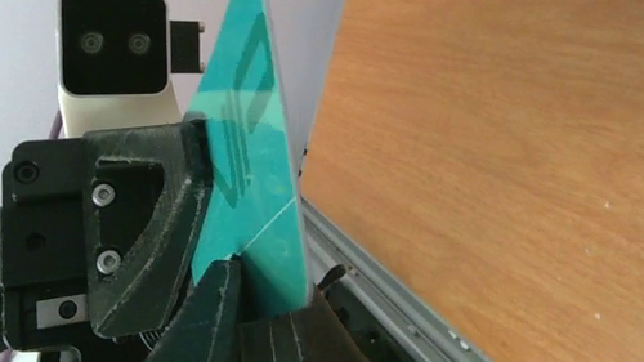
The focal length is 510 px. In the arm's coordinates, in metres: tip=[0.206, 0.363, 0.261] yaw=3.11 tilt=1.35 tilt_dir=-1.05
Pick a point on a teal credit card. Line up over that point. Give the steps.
Teal credit card: at (254, 213)
Spot straight below the gripper: (255, 286)
Error right in the picture ≈ 0.012 m
Error up in the picture ≈ 0.010 m
Picture right, in the arm's axes = (cos(yaw), sin(yaw)) = (cos(3.11), sin(3.11)) = (-1.000, 0.032)
Picture up, in the arm's axes = (-sin(yaw), cos(yaw)) = (-0.032, -1.000)
Move = error right × picture right + error up × picture up = 0.012 × (-1.000, 0.032) + 0.010 × (-0.032, -1.000) = (-0.012, -0.010) m
New position = tip + move = (0.206, 0.363) + (-0.012, -0.010) = (0.194, 0.353) m
Length of the move = √((-0.012)² + (-0.010)²) = 0.016 m
Lined up already (within 0.02 m)? 0.016 < 0.02, so yes
